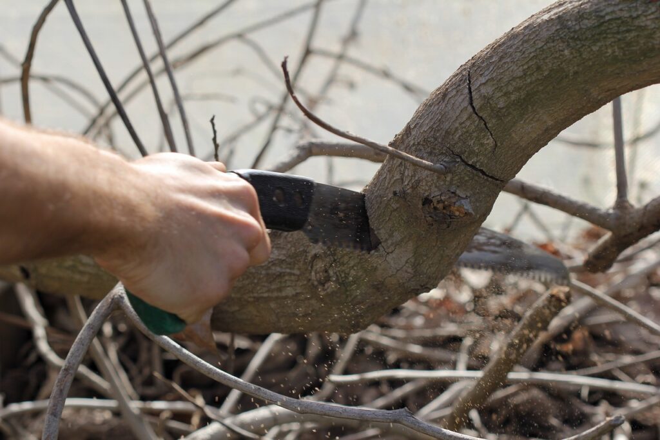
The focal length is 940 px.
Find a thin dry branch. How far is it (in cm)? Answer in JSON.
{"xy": [358, 138], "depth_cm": 57.6}
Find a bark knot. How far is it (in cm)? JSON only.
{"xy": [446, 208], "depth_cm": 63.8}
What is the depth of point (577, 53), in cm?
59.5
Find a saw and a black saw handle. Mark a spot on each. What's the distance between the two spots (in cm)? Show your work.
Saw: at (354, 232), depth ≈ 67.6 cm
Black saw handle: at (275, 216), depth ≈ 65.0 cm
Gap across the image ≈ 5.6 cm
Depth gap = 67.6 − 65.0 = 2.6 cm
Distance = √(gap across the image² + depth gap²) = √(5.6² + 2.6²) = 6.2 cm
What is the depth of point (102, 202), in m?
0.50
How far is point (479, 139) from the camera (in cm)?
63.7
